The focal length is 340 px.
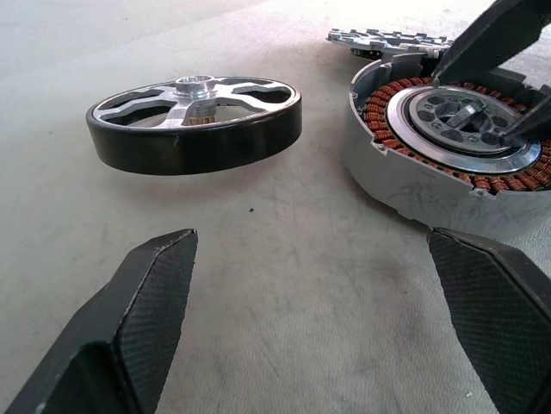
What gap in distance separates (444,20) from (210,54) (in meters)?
0.203

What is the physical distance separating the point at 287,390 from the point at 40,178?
133 mm

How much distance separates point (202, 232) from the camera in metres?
0.126

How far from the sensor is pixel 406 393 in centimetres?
9.0

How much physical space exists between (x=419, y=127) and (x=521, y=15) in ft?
0.204

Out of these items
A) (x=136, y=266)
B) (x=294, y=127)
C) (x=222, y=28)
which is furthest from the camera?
(x=222, y=28)

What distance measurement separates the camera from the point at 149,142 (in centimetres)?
10.7

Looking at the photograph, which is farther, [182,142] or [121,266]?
[182,142]

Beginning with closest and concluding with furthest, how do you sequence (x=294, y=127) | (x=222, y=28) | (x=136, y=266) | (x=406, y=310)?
(x=136, y=266)
(x=406, y=310)
(x=294, y=127)
(x=222, y=28)

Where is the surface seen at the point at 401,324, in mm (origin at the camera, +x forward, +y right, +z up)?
(103, 38, -35)

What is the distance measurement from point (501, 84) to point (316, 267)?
0.127m

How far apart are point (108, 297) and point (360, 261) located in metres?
0.082

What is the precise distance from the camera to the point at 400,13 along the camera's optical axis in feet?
0.951

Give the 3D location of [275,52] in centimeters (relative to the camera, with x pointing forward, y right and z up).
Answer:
(23.2, 0.0, 10.8)

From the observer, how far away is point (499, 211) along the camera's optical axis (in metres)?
0.111

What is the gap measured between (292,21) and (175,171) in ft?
0.704

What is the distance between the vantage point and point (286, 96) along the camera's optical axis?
15.0 cm

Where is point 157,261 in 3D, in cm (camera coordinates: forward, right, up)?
(7.3, -2.5, -1.1)

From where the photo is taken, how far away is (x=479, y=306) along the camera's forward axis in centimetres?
7.4

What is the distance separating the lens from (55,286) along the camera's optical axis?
11.0 cm

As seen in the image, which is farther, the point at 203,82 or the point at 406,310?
the point at 203,82

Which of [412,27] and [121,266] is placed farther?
[412,27]

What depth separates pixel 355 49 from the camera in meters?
0.205
